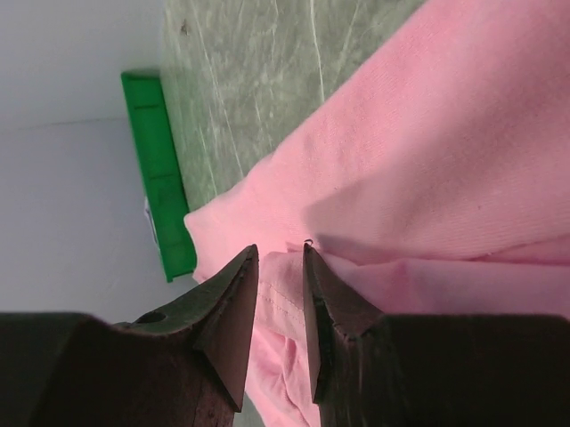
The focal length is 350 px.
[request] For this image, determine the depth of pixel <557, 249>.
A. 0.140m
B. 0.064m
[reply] B. 0.064m
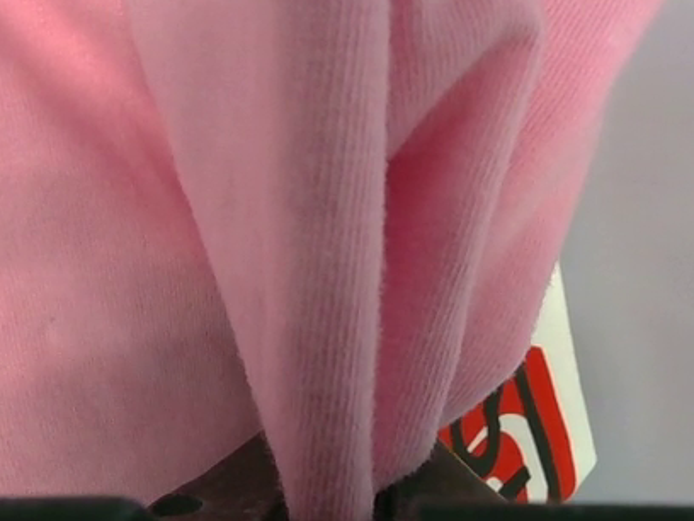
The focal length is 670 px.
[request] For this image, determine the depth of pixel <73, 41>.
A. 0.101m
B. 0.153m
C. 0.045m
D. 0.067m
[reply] B. 0.153m
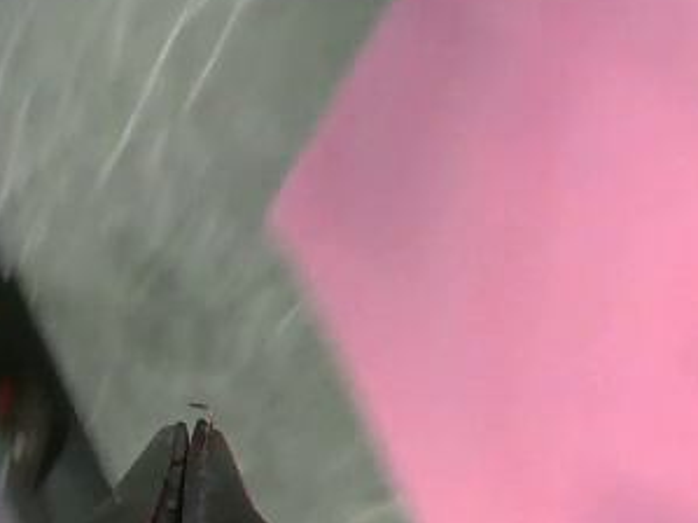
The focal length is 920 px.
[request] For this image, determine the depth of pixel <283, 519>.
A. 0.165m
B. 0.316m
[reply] B. 0.316m
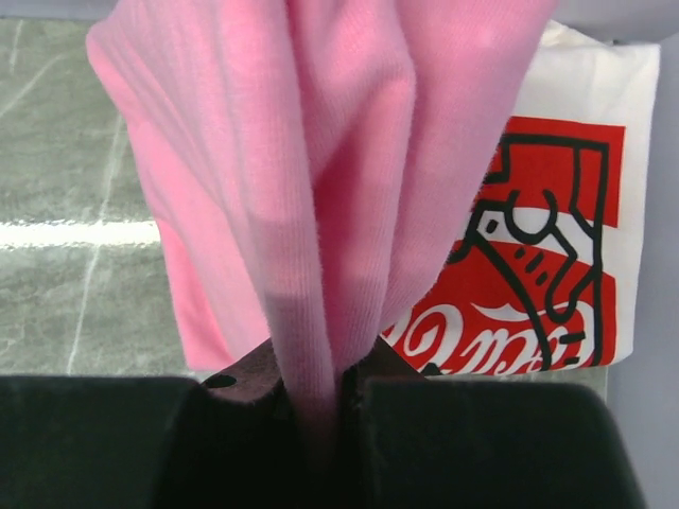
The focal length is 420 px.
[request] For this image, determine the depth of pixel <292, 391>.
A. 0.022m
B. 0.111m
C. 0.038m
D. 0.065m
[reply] D. 0.065m
